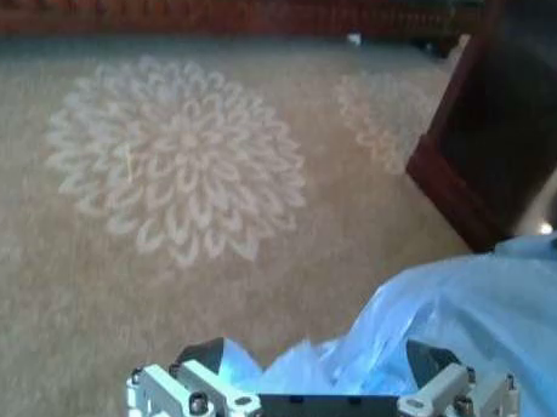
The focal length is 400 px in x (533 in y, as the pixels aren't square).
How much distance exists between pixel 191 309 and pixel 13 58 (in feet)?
1.662

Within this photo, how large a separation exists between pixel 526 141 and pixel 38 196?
812 millimetres

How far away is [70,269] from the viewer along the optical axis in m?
0.511

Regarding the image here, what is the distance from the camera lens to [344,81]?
1.061 metres

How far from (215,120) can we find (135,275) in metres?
0.334

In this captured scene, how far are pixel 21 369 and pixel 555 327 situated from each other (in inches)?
19.38

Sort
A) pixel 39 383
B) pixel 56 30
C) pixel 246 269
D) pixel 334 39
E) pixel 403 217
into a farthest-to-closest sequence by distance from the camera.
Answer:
1. pixel 334 39
2. pixel 403 217
3. pixel 56 30
4. pixel 246 269
5. pixel 39 383

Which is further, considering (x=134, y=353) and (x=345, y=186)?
(x=345, y=186)

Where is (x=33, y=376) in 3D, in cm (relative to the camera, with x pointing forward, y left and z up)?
(42.3, 25.7, -13.3)

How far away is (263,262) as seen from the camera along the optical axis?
1.996ft

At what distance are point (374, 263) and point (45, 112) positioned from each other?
1.910ft

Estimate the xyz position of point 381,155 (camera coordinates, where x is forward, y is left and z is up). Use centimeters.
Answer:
(90.0, -23.8, 9.1)

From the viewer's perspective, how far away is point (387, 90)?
3.661 feet

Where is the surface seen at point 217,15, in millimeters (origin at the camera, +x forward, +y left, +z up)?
(807, 120, 292)

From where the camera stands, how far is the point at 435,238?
2.540 feet

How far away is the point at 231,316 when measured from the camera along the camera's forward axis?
1.754 ft

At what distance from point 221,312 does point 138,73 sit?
46.1cm

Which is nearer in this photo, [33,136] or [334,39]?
[33,136]

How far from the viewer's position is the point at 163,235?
585mm

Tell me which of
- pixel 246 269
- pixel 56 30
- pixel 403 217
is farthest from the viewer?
pixel 403 217

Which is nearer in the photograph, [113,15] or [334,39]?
[113,15]

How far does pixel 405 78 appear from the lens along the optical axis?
1202 millimetres

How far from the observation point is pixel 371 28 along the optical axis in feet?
3.550
